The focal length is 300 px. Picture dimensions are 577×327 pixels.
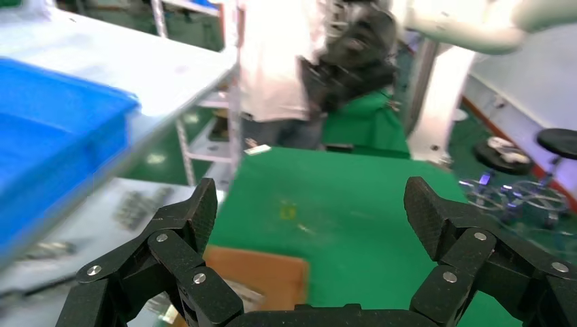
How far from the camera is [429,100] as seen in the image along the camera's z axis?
1.765m

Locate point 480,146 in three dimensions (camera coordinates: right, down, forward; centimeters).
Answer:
(118.8, -13.1, 182.3)

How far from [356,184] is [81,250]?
709 millimetres

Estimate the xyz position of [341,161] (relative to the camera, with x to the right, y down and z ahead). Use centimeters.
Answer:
(15.4, -1.6, 87.6)

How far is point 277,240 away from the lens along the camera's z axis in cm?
61.0

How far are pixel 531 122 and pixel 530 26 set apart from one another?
267.7cm

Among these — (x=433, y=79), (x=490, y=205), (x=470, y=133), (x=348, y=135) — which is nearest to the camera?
(x=348, y=135)

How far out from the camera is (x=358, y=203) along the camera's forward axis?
720 millimetres

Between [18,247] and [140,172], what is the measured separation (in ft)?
7.416

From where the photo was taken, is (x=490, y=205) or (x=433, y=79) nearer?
(x=433, y=79)

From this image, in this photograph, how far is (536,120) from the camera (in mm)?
2491

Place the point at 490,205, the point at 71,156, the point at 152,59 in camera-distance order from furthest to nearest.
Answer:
the point at 490,205 > the point at 152,59 > the point at 71,156

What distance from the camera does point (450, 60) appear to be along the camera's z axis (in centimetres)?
162.7

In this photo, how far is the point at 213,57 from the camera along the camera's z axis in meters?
0.671

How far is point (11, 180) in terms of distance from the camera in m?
0.217

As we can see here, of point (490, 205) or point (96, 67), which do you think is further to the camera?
point (490, 205)

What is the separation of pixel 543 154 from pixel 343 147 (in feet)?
6.641

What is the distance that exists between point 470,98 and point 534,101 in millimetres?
953

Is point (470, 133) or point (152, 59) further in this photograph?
point (470, 133)

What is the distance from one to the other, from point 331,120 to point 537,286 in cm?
135.1

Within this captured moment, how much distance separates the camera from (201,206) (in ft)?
0.431

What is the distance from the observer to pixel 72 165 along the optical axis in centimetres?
27.8

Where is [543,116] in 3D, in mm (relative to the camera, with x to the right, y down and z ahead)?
(2125, -420, 2445)
